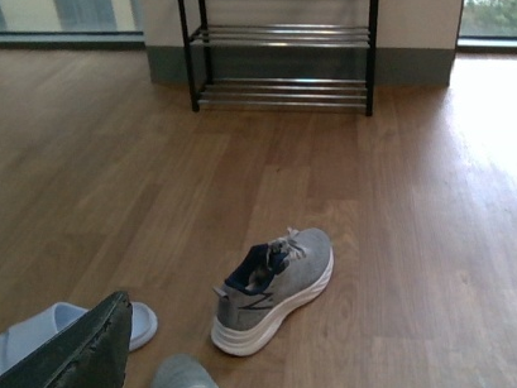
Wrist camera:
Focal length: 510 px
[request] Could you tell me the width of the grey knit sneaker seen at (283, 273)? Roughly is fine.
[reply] 10cm
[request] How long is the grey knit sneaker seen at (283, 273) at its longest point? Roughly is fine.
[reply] Somewhere around 24cm.
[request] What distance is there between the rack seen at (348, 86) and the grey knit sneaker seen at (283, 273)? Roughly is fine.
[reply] Looks like 96cm.
